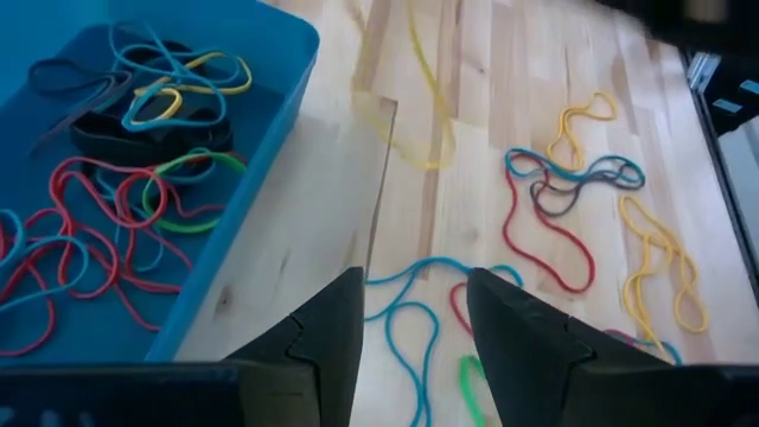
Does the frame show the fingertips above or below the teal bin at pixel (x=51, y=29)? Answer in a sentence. The fingertips appear below the teal bin at pixel (x=51, y=29) in the frame.
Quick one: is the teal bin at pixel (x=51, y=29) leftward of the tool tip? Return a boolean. True
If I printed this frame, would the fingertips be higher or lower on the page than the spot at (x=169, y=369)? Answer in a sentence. In the frame, the fingertips appear higher than the spot at (x=169, y=369).
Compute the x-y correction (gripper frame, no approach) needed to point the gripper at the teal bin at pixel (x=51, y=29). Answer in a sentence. To line the gripper up with the teal bin at pixel (x=51, y=29) in its own frame, it should move 23.8 cm to the left and 8.8 cm up.
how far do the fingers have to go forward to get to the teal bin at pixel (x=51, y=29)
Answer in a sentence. The axial distance from the jaws to the teal bin at pixel (x=51, y=29) is 19.2 cm.
